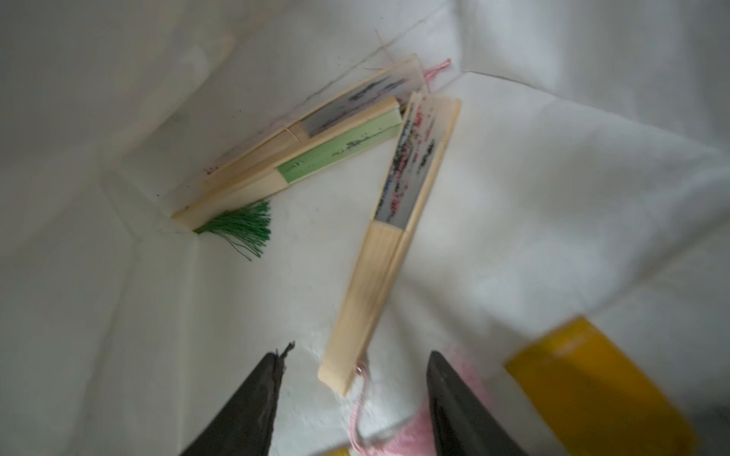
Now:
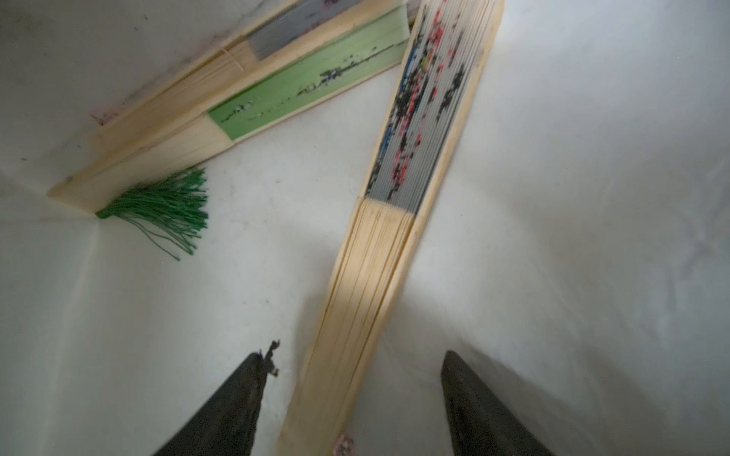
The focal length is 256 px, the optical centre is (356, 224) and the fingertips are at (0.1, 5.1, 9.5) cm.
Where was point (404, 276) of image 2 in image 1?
[398, 268]
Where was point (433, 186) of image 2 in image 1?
[415, 213]
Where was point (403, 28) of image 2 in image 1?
[397, 118]
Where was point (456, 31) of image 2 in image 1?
[430, 119]
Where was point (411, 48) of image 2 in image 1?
[402, 128]
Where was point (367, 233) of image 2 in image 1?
[374, 242]
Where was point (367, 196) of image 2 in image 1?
[375, 219]
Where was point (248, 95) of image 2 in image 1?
[302, 157]
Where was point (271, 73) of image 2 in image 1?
[317, 145]
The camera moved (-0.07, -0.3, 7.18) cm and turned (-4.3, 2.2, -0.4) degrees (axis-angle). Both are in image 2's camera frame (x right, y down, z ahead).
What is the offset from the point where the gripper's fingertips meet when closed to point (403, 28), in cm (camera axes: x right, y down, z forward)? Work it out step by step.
Same point in image 1: (397, 118)
Lens distortion: small
Corrected for the turn = (397, 118) rotated by (4.3, -2.2, 0.4) degrees = (389, 96)
Parallax in y = 96 − 28 = 68 px
Pixels from centre = 96 − 224 = -128 px
Depth = (focal length × move down − pixels from centre × move ahead) ÷ parallax = (256 × (-0.3) − (-128) × 7.18) ÷ 68 = (-76.8 − (-919.04)) ÷ 68 = 842.24 ÷ 68 = 12.4 cm
Right of the camera ≈ 2.3 cm
Down from the camera ≈ -8.9 cm
Offset = (right, down, depth) − fingertips = (2.3, -8.9, 12.4) − (0.1, 5.1, 9.5) = (2.2, -14.0, 2.9) cm
Would closing now pinch that exact spot? no
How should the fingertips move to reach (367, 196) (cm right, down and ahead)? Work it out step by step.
Same point in image 1: (375, 219)
Lens distortion: small
Corrected for the turn = (375, 219) rotated by (4.3, -2.2, 0.4) degrees = (365, 200)
Parallax in y = 200 − 196 = 4 px, too small to triangulate
Estimated depth ≈ 11.8 cm
Right of the camera = (x − centre x) × depth ÷ focal length = (367 − 356) × 11.8 ÷ 256 = 0.5 cm
Down from the camera = (y − centre y) × depth ÷ focal length = (196 − 224) × 11.8 ÷ 256 = -1.3 cm
Offset = (right, down, depth) − fingertips = (0.5, -1.3, 11.8) − (0.1, 5.1, 9.5) = (0.4, -6.4, 2.3) cm
Would closing now pinch that exact spot? no
